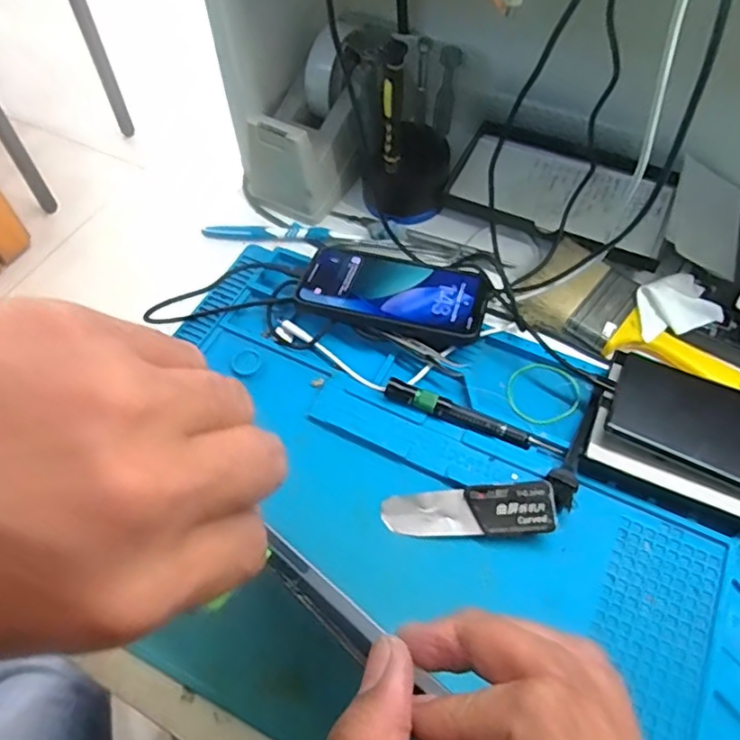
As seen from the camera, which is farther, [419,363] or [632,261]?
[632,261]

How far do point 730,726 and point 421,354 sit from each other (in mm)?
292

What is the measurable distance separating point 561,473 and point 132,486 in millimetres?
330

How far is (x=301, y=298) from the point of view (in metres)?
0.483

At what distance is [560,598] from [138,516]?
0.323 m

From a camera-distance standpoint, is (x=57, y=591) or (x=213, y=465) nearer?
(x=57, y=591)

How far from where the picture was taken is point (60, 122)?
1766mm

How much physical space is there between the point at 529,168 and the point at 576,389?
0.745ft

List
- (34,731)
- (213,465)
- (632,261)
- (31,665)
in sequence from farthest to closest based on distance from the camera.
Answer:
1. (31,665)
2. (34,731)
3. (632,261)
4. (213,465)

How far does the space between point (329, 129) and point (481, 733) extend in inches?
19.24

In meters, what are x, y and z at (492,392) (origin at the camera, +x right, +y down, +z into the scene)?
(0.093, 0.017, 0.458)

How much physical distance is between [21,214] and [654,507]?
1.686 m

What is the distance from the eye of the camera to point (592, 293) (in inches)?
19.21

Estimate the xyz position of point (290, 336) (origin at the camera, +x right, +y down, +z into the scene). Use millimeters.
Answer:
(-64, -27, 490)

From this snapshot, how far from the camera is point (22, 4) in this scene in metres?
1.580

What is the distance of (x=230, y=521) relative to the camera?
16.7cm

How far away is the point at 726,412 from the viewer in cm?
42.2

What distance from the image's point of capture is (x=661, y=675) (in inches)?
14.01

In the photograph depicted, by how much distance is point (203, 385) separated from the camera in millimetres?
165

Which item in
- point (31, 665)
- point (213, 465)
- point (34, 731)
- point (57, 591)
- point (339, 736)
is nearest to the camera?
point (57, 591)

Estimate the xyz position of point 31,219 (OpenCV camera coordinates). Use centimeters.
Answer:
(-88.2, -39.4, 158.4)

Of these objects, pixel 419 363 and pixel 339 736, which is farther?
pixel 419 363

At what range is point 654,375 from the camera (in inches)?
16.89
